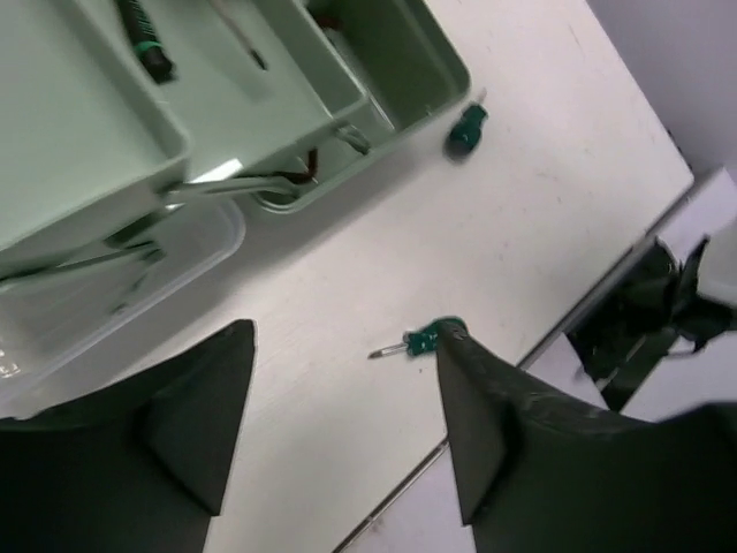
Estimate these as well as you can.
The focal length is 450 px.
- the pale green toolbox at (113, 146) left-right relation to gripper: left
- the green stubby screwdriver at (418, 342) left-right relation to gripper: right
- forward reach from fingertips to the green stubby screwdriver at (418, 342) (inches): 6
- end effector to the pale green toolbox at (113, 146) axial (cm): 9
